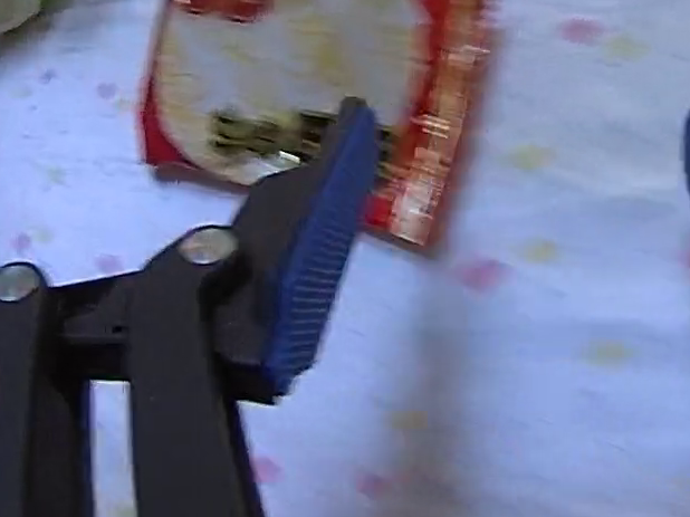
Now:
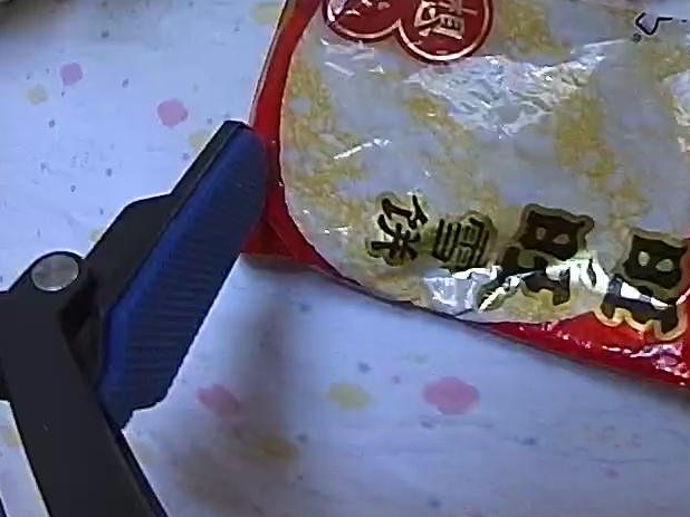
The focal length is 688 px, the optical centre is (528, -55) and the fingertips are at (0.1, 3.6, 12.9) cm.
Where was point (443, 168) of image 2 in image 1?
[248, 89]
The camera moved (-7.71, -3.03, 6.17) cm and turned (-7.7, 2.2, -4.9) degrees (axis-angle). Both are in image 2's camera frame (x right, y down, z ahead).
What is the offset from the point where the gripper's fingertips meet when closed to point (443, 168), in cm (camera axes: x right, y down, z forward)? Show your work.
In image 1: (248, 89)
Lens distortion: too large to triangulate
Depth by eye ≈ 11.6 cm
Right of the camera ≈ -1.5 cm
Down from the camera ≈ 3.9 cm
Offset = (right, down, depth) − fingertips = (-1.5, 3.9, 11.6) − (0.1, 3.6, 12.9) = (-1.6, 0.3, -1.3) cm
Would the fingertips close on that exact spot? yes
